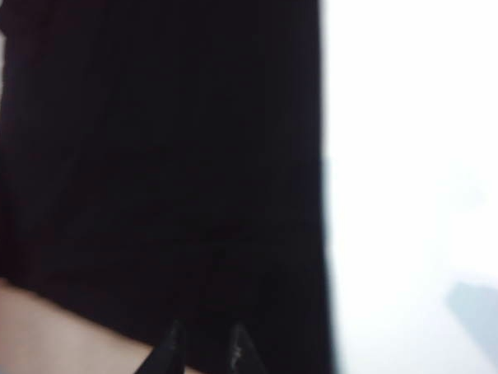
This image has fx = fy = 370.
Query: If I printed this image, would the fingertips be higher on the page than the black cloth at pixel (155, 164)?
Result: no
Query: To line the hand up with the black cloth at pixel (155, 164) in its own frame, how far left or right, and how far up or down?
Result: 0.060 meters to the left, 0.045 meters down
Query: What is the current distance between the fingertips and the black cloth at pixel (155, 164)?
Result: 0.197 meters
